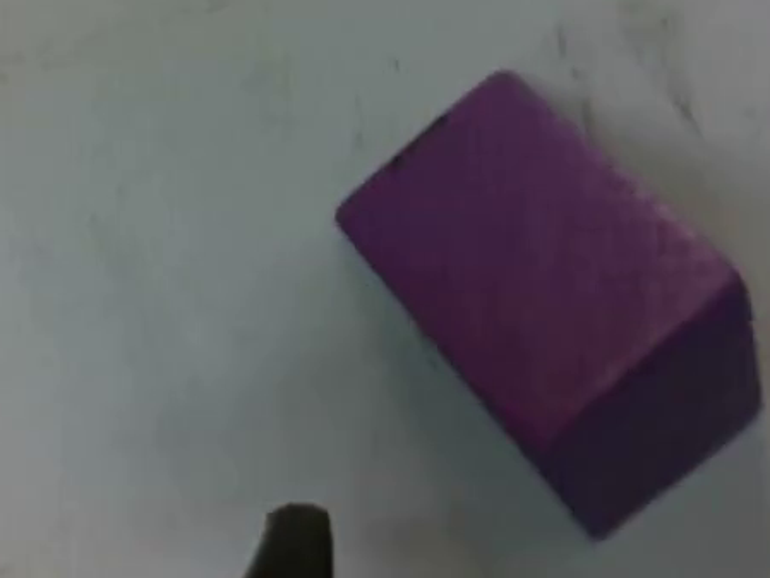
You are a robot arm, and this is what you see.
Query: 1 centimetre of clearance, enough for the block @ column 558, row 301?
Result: No.
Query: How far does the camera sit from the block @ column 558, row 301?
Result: About 12.1 centimetres.
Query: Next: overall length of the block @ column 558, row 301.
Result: About 6.1 centimetres.
